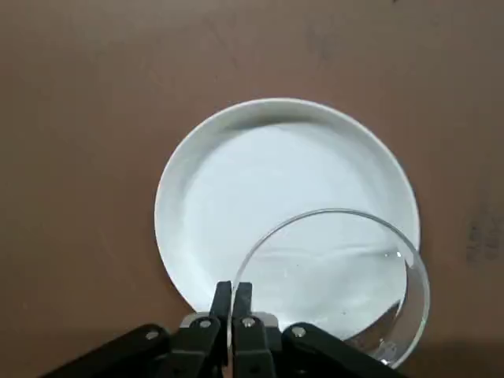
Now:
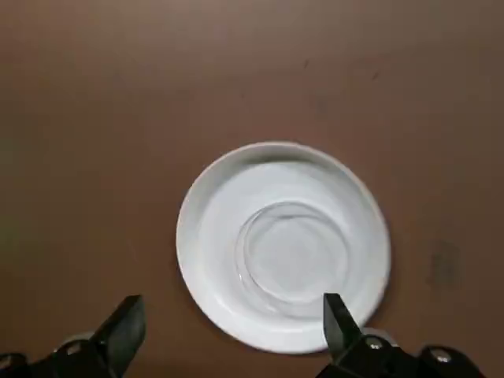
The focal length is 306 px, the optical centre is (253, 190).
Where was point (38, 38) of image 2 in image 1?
out of view
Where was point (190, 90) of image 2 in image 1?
[158, 37]
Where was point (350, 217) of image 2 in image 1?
[369, 186]
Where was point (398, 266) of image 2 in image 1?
[427, 241]
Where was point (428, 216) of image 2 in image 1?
[465, 179]
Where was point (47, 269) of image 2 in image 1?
[7, 270]
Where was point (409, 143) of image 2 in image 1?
[442, 88]
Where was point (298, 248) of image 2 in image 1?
[305, 227]
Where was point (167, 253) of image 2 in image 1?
[148, 243]
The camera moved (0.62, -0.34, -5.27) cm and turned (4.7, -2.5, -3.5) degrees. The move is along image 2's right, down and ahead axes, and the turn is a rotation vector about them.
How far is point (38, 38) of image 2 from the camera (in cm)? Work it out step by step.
Match in image 1: out of view, so can't triangulate
Estimated depth ≈ 33.7 cm
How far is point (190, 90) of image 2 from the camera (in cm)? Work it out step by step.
Match in image 1: (158, 37)
Lens distortion: small
Corrected for the turn = (158, 37) rotated by (-4.7, 2.5, 3.5) degrees = (184, 64)
Shift in y = 64 - 90 = -26 px
Pixels from centre = 64 - 190 = -126 px
Depth = (focal length * move down - pixels from centre * move ahead) / shift = (306 * (-0.34) - (-126) * (-5.27)) / (-26) = (-104.04 - 664.02) / (-26) = -768.06 / (-26) = 29.5 cm
